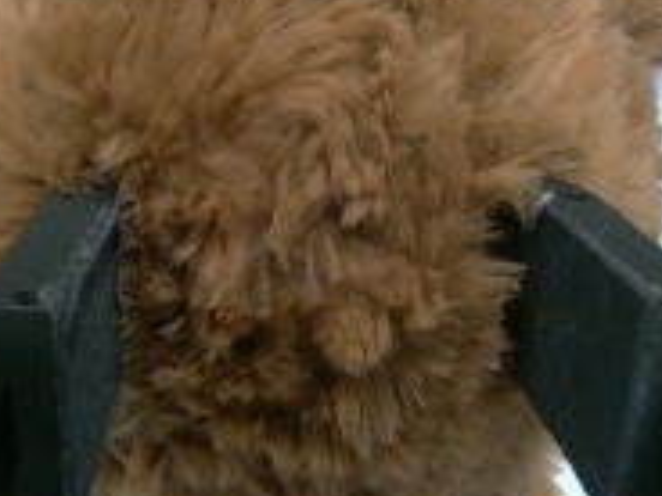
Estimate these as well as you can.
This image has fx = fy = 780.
camera to the spot at (174, 37) distance pls
A rough figure will do.
=> 0.10 m
What's the distance from my viewpoint to the spot at (476, 62)? A rough figure will do.
=> 0.09 m
How far apart are the spot at (656, 285) and the spot at (476, 62) in real space, point to point? A rough figure will do.
=> 0.03 m
What is the depth value of the spot at (401, 260)? A rough figure will do.
=> 0.09 m
Can you estimate how far the spot at (401, 260) is from the spot at (163, 95)? A rough figure will do.
=> 0.03 m
Looking at this photo, what's the depth of the spot at (163, 95)? A rough figure will do.
=> 0.09 m
